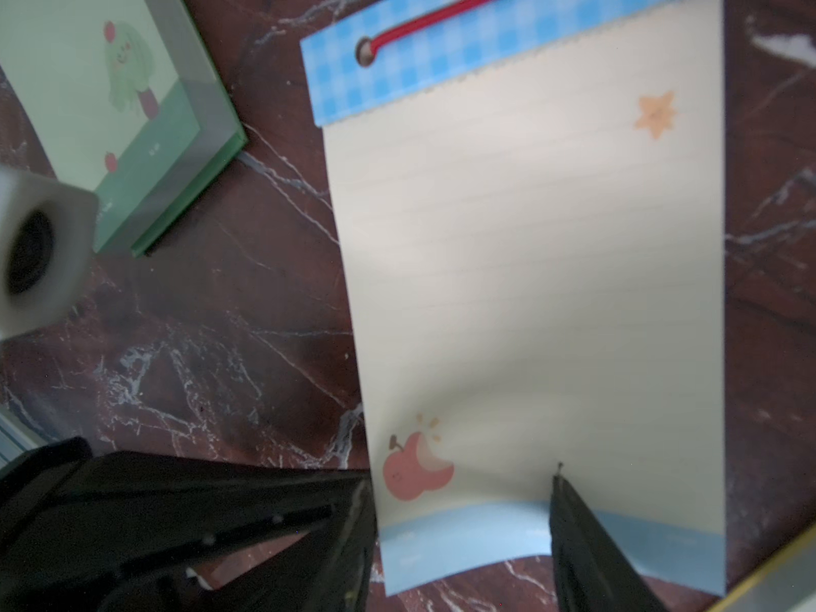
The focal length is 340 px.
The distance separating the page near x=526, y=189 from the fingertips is 7.9 cm.
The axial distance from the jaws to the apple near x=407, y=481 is 1.2 cm.
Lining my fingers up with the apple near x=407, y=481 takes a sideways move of 1.7 cm to the left.
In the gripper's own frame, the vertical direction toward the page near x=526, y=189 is up.
